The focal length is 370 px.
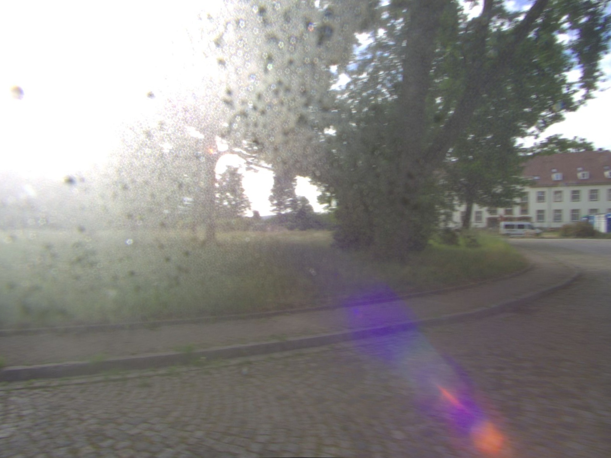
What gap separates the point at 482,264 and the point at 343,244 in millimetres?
7963

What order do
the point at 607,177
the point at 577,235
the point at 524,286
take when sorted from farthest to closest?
the point at 607,177
the point at 577,235
the point at 524,286

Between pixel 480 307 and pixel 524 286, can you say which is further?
pixel 524 286

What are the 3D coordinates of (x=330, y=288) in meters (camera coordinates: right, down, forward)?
(0.53, 1.23, 8.02)

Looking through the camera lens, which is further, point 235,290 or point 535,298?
point 535,298

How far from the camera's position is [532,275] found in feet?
38.1

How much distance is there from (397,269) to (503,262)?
19.9 ft

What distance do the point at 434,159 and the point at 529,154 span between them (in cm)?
2626

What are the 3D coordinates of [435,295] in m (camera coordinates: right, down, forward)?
(2.84, 1.41, 8.19)

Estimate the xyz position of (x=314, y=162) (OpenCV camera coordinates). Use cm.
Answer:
(15, -117, 687)

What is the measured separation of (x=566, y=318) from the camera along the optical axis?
22.0ft

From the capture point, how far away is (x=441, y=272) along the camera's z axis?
1025cm

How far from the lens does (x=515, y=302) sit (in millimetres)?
7724

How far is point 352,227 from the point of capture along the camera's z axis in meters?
19.7

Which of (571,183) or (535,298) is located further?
(571,183)

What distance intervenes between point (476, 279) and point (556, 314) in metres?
2.79

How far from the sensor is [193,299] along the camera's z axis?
650 centimetres

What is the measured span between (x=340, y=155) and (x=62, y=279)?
28.8ft

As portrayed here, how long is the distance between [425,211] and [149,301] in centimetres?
1018

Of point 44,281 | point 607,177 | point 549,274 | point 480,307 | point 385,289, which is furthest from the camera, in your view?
point 607,177

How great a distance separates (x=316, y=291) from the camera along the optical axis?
25.2ft

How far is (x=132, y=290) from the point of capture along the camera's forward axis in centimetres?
653

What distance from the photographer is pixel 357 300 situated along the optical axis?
7318 millimetres
